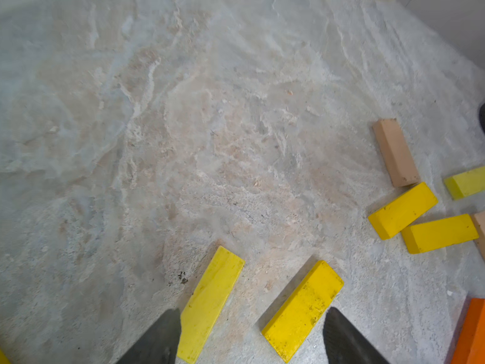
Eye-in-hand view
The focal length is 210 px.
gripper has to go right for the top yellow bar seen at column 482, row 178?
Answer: yes
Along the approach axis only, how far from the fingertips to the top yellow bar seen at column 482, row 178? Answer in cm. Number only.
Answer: 20.2
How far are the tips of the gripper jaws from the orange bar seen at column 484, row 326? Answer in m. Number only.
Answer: 0.289
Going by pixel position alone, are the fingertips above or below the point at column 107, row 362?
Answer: above
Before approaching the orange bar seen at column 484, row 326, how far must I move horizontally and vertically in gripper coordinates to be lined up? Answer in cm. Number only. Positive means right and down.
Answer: 24.8, 12.8
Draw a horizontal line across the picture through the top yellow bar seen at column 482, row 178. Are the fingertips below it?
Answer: yes
